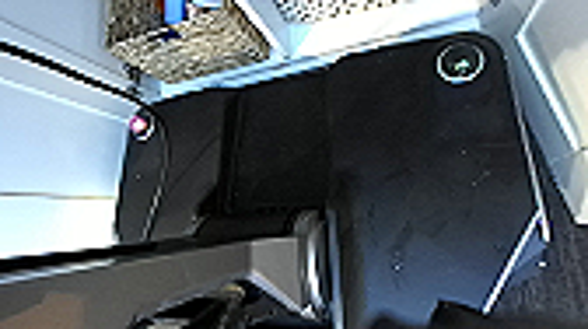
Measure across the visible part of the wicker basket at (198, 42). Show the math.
Actual span: about 35.6 cm
Opposite edges: (106, 42), (264, 42)
Apparent span = 264 - 106 = 158 px
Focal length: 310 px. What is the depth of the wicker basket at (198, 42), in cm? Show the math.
Distance = focal length * actual span / apparent span = 310 * 35.6 / 158 = 69.8 cm
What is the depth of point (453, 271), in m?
0.35
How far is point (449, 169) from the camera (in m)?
0.38
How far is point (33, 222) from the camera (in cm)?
53.7
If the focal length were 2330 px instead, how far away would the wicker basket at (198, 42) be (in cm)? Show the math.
Distance = focal length * actual span / apparent span = 2330 * 35.6 / 158 = 525.0 cm
